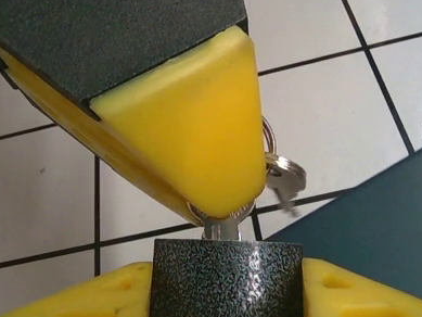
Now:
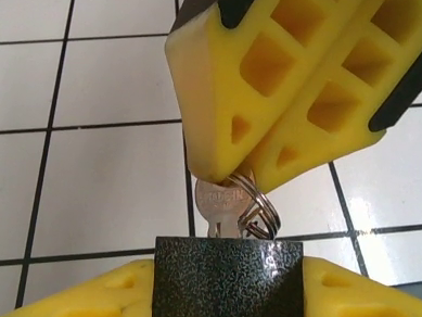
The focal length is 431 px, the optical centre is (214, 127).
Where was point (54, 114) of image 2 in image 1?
hidden
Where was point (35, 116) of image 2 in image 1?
hidden
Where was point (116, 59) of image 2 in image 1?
hidden
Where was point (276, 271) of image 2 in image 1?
moved
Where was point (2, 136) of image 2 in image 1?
[59, 124]
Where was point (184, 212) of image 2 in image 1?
hidden
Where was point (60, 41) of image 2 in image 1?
hidden
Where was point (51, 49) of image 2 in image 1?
hidden
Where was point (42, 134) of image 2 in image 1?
hidden
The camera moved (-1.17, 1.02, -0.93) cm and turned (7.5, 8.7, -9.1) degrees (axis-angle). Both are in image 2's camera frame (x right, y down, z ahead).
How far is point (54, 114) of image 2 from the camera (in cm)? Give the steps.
Same point in image 1: hidden, so can't triangulate
Depth ≈ 32.6 cm
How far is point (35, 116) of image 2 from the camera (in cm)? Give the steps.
Same point in image 1: hidden, so can't triangulate
Depth ≈ 32.4 cm
